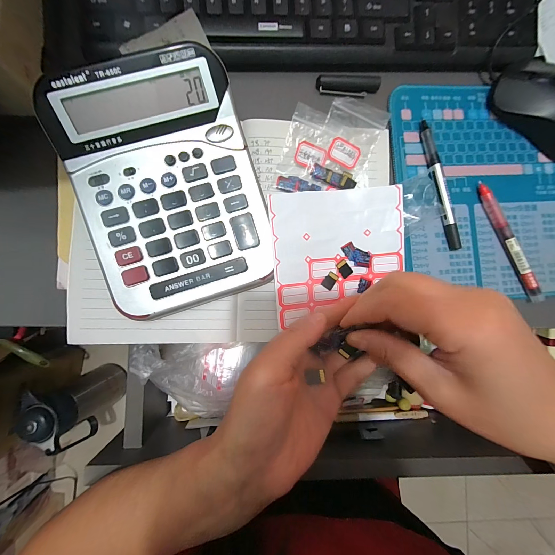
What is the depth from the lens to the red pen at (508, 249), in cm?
24.0
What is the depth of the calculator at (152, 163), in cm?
20.1
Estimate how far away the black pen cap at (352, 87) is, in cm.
24.5
